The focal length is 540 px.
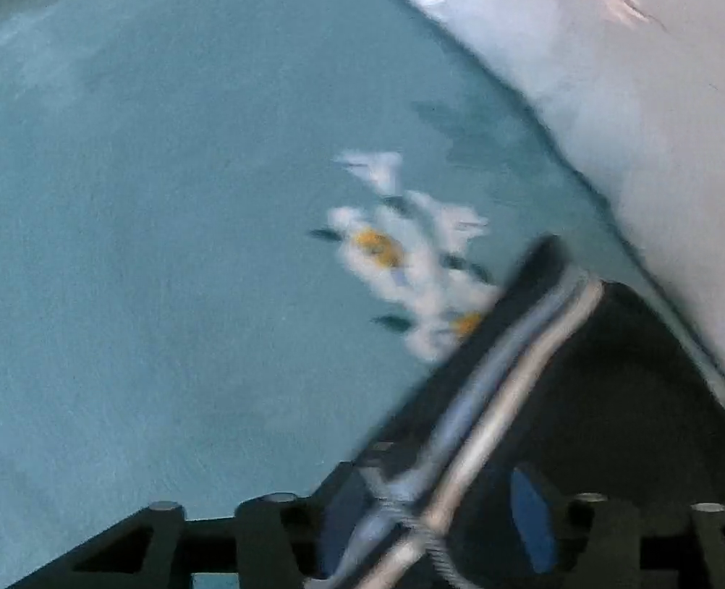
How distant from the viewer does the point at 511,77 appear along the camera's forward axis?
0.343 m

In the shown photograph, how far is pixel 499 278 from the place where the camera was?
303 millimetres

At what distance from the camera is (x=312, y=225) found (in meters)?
0.264

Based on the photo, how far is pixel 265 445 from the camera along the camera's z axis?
0.218 metres

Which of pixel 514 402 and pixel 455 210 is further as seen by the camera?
pixel 455 210

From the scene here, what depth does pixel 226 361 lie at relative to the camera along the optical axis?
0.224 m

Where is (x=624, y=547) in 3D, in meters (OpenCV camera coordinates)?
(0.041, 0.040, 0.073)

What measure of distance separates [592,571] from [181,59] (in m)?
0.290

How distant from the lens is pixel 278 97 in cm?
28.1

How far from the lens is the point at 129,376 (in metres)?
0.204

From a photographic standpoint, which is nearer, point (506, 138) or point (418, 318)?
point (418, 318)

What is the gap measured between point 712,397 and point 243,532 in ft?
1.122

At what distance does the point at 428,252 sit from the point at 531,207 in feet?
0.300

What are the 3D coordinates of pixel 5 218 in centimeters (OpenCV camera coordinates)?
(-15.8, -3.6, 19.9)

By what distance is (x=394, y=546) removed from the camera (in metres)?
0.199

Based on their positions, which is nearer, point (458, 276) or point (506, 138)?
point (458, 276)

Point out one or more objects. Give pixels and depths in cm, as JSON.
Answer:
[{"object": "teal blanket", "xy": [76, 221], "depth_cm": 21.4}, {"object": "pale grey pillow", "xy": [618, 76], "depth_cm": 32.9}]
